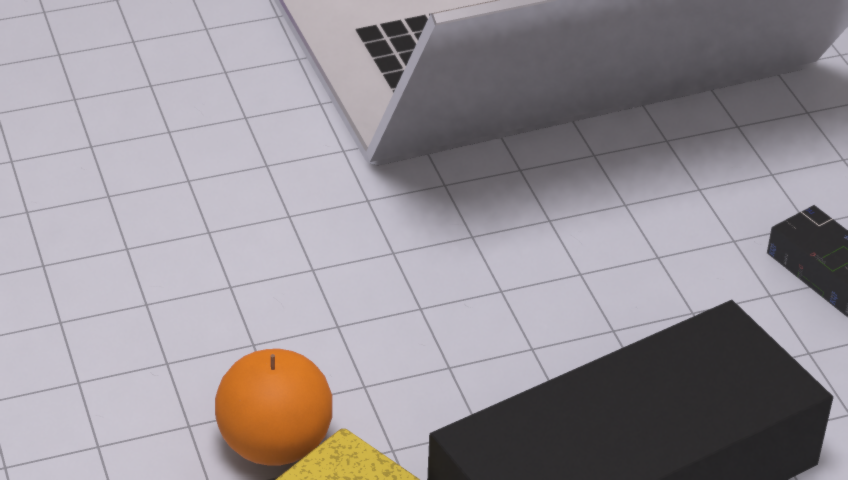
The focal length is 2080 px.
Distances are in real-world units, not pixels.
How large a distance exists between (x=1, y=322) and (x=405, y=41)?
37.5 cm

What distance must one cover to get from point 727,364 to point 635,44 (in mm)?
251

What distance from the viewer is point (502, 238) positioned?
53.11 inches

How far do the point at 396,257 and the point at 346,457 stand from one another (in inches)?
8.02

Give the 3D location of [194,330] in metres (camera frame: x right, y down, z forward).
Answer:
(-0.141, 0.056, 1.277)

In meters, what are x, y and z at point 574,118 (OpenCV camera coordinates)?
(0.104, -0.084, 1.438)

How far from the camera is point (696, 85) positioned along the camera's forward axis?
57.33 inches

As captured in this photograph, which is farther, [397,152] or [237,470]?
[397,152]

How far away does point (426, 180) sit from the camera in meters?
1.39

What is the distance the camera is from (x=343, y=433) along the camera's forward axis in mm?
1177

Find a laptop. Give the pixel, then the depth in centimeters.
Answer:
[537,60], 130.7 centimeters

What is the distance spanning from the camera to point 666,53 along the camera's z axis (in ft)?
4.50

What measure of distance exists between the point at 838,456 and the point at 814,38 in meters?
0.35

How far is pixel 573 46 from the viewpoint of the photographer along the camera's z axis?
1.30 meters

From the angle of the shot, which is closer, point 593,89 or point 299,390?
point 299,390

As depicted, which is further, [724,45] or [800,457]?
[724,45]

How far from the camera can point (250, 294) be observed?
130.3 cm

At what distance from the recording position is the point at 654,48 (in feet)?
4.45
